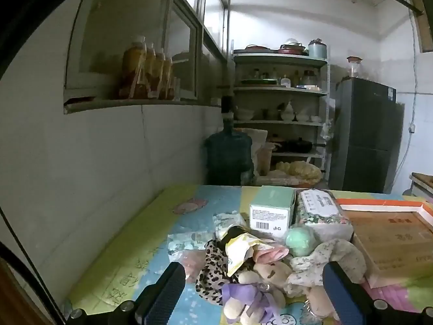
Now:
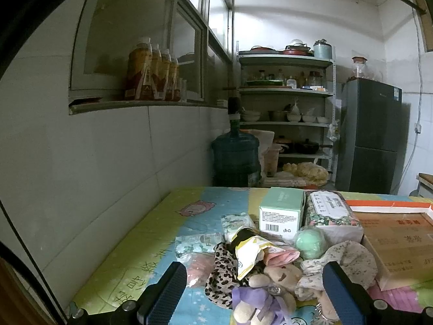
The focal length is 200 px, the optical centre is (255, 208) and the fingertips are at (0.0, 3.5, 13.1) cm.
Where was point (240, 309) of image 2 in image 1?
[230, 305]
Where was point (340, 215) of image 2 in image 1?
[330, 214]
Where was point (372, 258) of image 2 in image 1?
[361, 255]
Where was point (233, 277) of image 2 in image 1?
[223, 274]
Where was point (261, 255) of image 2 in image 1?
[251, 252]
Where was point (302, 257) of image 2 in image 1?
[292, 254]
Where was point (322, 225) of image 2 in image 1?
[311, 223]
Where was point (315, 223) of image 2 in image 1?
[305, 221]
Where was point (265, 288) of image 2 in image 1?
[254, 285]
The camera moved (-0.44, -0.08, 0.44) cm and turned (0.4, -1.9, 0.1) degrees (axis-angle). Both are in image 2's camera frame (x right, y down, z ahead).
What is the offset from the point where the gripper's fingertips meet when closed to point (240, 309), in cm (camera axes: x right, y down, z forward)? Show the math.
Same point in image 1: (230, 305)
Lens distortion: too large to triangulate
Estimated depth: about 19.1 cm
Right of the camera: about -1.6 cm
Down from the camera: about 10.6 cm
From the fingertips = (right, down, depth) - fingertips = (-1.6, 10.6, 19.1) - (0.0, 3.5, 13.1) = (-1.6, 7.1, 6.0) cm
Between the fingers? no
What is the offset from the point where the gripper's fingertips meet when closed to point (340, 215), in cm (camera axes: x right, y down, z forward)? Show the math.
Same point in image 1: (330, 214)
Lens distortion: small
Corrected for the turn = (330, 214) rotated by (-0.4, 1.9, -0.1) degrees = (338, 215)
Shift in x = 338 - 340 = -2 px, too small to triangulate
Estimated depth: about 29.1 cm
Right of the camera: about 13.2 cm
Down from the camera: about 1.1 cm
From the fingertips = (right, down, depth) - fingertips = (13.2, 1.1, 29.1) - (0.0, 3.5, 13.1) = (13.2, -2.4, 16.0) cm
Between the fingers? no
